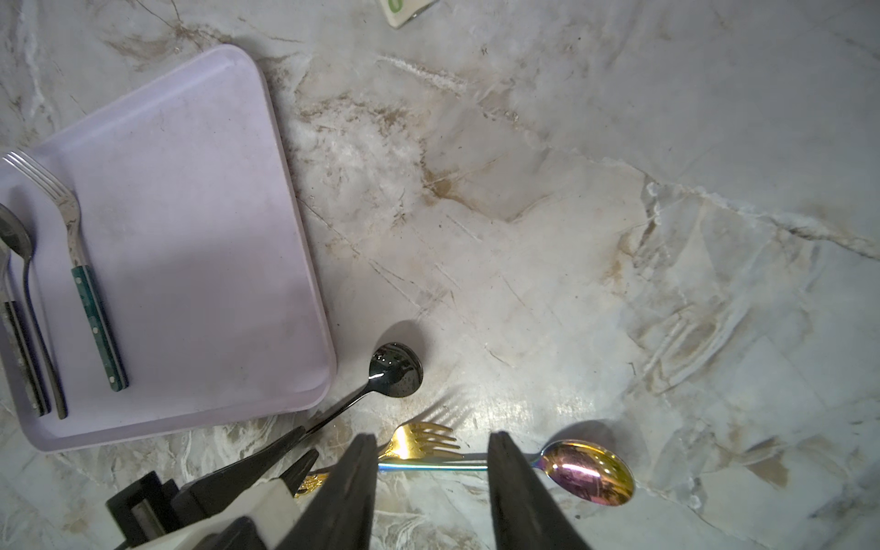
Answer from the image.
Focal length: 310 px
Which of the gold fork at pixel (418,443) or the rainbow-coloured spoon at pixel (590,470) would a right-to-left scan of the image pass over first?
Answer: the rainbow-coloured spoon
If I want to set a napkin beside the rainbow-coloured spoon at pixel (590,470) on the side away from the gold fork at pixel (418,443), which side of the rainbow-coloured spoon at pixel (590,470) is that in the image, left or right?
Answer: right
